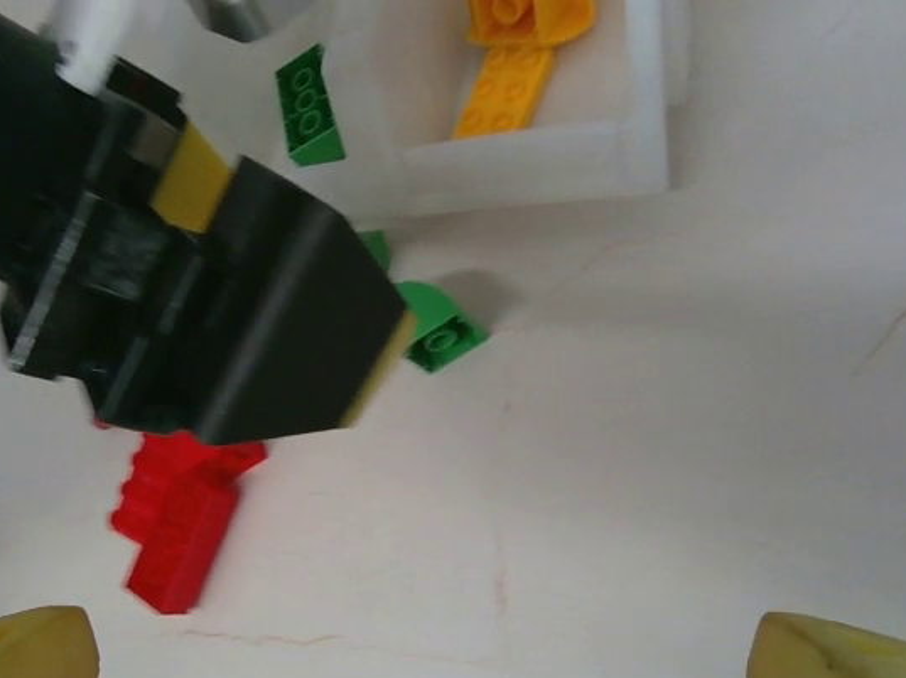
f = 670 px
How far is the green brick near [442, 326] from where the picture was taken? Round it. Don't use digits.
twenty-eight centimetres

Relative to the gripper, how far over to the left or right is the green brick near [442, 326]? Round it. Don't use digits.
right by one centimetre

